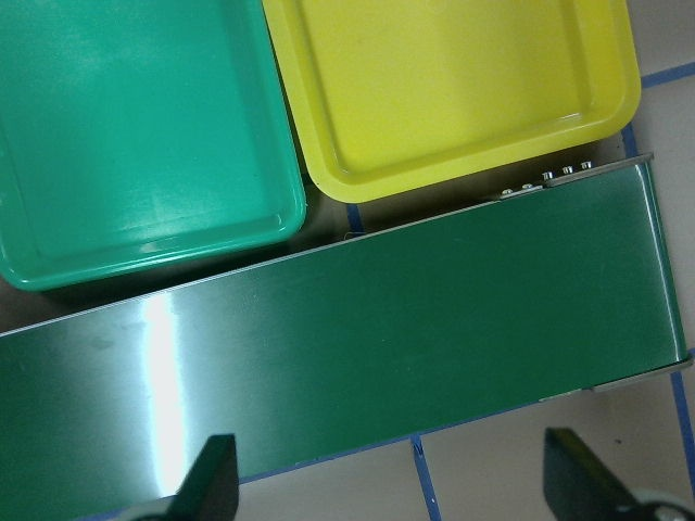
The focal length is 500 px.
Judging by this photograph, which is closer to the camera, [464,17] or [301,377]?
[301,377]

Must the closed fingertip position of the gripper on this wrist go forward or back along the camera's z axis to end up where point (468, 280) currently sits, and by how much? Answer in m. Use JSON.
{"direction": "forward", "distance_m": 0.202}

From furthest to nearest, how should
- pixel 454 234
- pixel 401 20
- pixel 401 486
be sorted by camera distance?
pixel 401 486 > pixel 401 20 > pixel 454 234

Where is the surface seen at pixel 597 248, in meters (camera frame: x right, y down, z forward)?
(0.175, -0.007, 0.359)

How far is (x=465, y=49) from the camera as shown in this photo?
403 millimetres

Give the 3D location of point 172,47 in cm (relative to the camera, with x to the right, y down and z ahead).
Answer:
(-14.5, -16.8, 40.0)

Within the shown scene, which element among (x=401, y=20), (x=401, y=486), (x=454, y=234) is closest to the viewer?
(x=454, y=234)

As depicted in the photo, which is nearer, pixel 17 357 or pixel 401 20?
pixel 17 357

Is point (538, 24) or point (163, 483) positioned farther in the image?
point (538, 24)

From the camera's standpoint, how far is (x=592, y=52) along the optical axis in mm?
394

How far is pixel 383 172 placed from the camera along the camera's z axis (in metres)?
0.405

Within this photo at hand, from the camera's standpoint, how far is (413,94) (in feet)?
1.334

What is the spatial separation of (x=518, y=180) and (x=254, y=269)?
0.752 ft

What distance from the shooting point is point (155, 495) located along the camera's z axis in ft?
1.238

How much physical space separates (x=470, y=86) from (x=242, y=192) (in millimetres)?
205

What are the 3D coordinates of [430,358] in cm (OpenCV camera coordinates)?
(5.6, 7.4, 36.8)

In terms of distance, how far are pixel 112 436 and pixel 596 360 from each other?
0.362 m

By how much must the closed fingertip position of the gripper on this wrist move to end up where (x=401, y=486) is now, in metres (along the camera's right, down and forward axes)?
(0.032, 0.147, 0.291)

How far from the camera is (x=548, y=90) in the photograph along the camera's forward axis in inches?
16.03

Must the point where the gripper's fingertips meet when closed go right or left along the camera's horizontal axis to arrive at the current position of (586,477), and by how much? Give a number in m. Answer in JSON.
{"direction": "right", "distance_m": 0.045}

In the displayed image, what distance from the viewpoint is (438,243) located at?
359 millimetres

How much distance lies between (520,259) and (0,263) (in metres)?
0.403

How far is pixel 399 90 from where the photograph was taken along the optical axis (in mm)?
406

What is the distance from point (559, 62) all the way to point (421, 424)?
307 millimetres

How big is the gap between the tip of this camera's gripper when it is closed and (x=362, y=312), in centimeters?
20.5

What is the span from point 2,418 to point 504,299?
0.376 metres

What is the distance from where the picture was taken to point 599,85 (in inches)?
15.59
